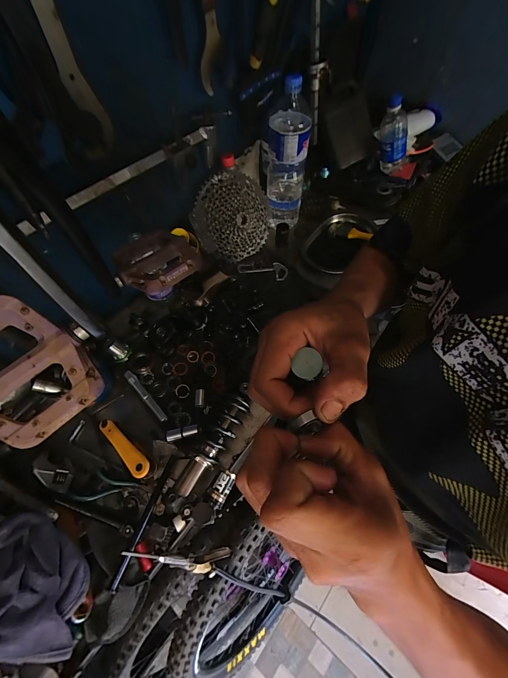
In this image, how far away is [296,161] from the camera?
596 millimetres

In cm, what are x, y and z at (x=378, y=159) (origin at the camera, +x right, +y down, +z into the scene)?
(35.4, -51.0, 77.4)

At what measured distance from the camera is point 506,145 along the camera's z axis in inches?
7.76

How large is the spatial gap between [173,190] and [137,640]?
93.1 cm

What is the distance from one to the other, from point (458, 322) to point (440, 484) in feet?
0.568

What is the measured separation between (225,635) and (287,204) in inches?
54.56

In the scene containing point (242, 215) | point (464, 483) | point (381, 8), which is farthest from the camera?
point (381, 8)

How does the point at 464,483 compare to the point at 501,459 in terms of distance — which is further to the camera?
the point at 464,483

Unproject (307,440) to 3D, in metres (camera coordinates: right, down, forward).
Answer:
(0.035, 0.067, 0.181)

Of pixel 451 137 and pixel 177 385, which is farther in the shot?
pixel 451 137

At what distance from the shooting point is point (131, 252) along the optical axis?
37.1 cm

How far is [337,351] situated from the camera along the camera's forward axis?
19.3 cm

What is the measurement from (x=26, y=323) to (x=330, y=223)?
715 millimetres

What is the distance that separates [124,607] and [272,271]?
2.157ft

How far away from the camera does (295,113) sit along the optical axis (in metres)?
0.606

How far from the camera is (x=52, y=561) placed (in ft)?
1.138

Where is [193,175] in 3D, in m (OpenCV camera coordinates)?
(-0.124, -0.337, 0.561)

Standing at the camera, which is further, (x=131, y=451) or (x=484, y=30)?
(x=484, y=30)

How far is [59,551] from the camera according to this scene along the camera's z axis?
35.9 centimetres

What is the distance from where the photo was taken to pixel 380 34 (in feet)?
2.394

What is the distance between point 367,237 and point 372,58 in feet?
1.716

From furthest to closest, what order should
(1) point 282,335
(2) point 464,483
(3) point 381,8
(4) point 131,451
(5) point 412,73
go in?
1. (5) point 412,73
2. (3) point 381,8
3. (4) point 131,451
4. (2) point 464,483
5. (1) point 282,335

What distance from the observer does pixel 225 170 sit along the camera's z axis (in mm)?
620
